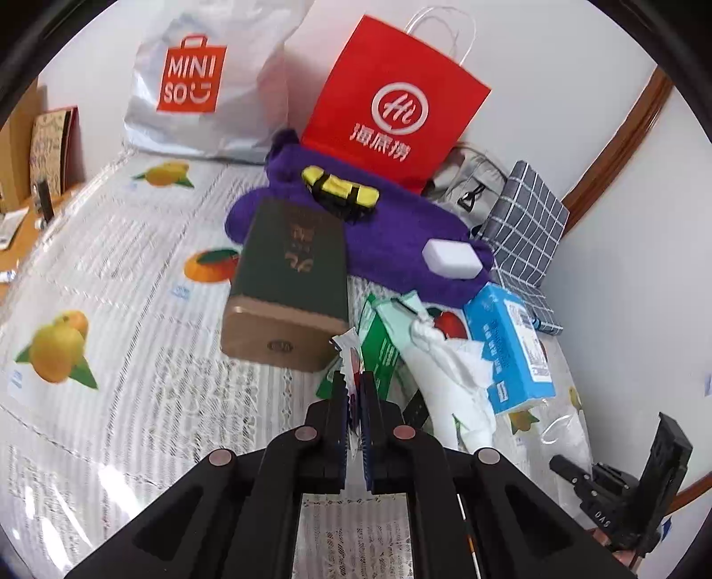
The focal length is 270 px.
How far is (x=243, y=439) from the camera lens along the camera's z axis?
0.157m

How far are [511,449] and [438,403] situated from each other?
0.153m

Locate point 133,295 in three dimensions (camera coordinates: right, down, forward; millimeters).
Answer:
(-177, -12, 170)

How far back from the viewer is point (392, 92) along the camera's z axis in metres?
0.299

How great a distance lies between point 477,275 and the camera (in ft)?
1.269

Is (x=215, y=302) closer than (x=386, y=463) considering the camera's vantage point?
No

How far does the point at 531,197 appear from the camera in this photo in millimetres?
399

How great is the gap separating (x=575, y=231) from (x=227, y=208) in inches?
34.31

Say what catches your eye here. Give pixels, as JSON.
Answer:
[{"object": "glossy fruit-printed lace-pattern tablecloth", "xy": [133, 276]}, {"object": "plain white wall", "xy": [556, 89]}]

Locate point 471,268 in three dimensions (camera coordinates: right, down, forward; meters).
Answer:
(0.175, -0.060, 0.368)

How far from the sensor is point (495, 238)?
0.439 metres

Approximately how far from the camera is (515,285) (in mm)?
494

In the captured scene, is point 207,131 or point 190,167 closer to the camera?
point 207,131

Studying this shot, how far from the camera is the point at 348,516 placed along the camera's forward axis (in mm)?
153

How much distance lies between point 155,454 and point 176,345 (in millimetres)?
82

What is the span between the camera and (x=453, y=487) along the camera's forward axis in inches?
2.09

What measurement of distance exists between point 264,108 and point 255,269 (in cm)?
25.5

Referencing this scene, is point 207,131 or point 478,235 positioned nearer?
point 207,131
